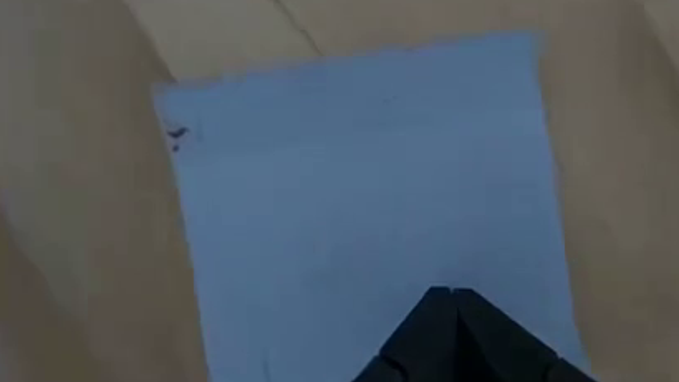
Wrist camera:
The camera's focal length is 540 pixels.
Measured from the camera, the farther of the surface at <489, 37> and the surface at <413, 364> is the surface at <489, 37>.
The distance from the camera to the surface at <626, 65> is 10 cm.
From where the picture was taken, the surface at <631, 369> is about 10 cm away.
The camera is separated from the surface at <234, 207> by 11 cm.
